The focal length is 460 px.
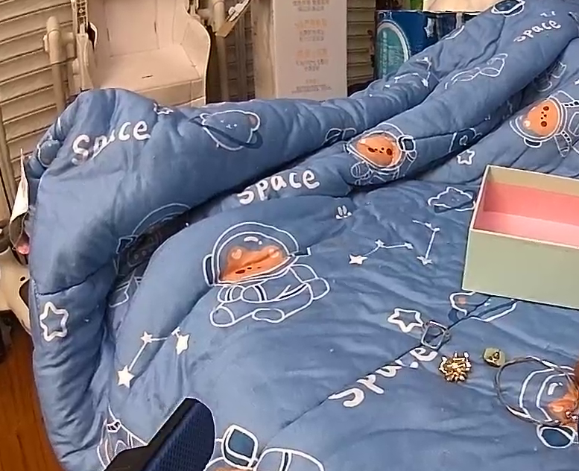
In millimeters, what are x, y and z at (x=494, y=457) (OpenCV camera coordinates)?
(89, 102, 175)

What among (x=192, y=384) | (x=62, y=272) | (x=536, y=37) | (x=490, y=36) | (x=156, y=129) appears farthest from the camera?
(x=490, y=36)

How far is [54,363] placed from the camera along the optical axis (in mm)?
305

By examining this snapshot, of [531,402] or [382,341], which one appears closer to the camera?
[531,402]

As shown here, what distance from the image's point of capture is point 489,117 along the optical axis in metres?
0.48

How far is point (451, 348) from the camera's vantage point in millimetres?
254

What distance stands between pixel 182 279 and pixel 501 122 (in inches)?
16.39

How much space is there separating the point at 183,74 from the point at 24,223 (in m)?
0.96

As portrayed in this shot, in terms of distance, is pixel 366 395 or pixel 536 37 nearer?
pixel 366 395

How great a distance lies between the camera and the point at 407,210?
0.42 metres

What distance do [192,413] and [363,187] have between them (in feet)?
1.26

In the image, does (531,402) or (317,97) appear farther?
(317,97)

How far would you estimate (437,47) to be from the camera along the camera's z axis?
57.2 cm

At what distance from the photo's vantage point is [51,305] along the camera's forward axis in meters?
0.31

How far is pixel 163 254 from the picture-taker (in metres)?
0.34

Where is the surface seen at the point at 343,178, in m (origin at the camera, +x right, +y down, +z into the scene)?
(0.051, -0.054, 0.430)

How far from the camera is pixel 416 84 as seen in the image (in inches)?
21.39

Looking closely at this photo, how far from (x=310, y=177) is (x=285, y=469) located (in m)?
0.27

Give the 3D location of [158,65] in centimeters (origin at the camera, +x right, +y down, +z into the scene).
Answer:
(-40.8, -49.8, 125.6)

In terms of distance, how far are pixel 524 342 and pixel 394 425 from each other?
0.11 metres

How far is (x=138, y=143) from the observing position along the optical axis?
0.35 m

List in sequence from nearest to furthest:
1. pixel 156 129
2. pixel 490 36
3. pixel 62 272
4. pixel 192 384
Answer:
1. pixel 192 384
2. pixel 62 272
3. pixel 156 129
4. pixel 490 36

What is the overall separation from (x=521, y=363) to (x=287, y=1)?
599 millimetres
